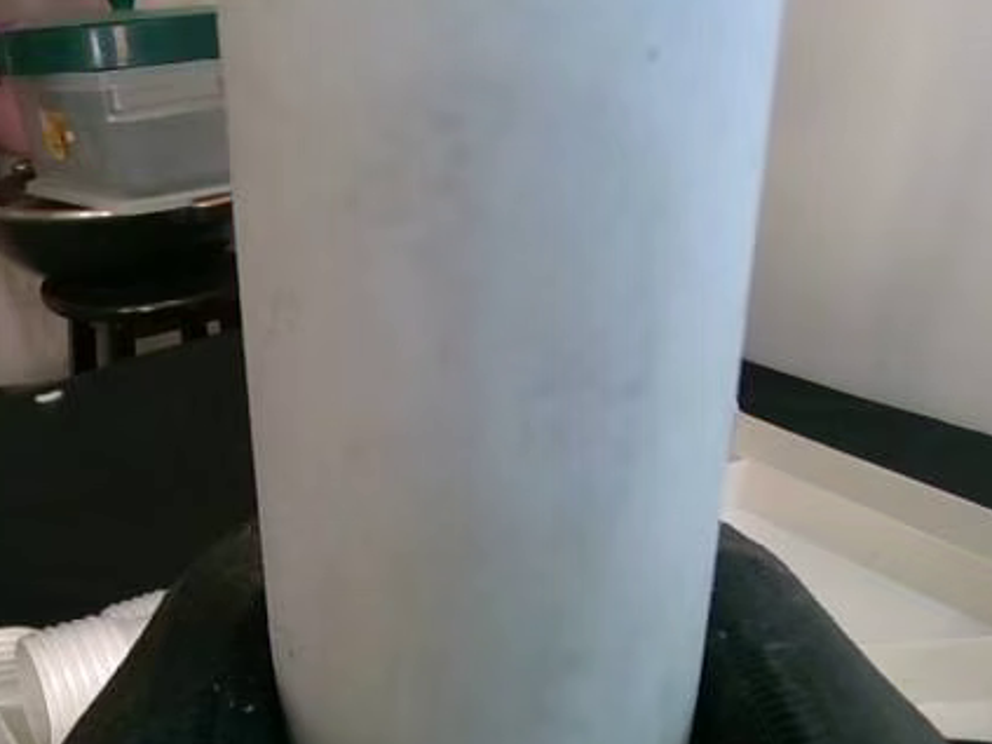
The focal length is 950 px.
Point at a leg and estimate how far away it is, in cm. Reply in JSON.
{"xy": [498, 336], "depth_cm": 5.3}
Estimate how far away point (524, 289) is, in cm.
5.2
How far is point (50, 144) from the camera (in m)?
1.019
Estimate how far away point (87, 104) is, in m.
0.941
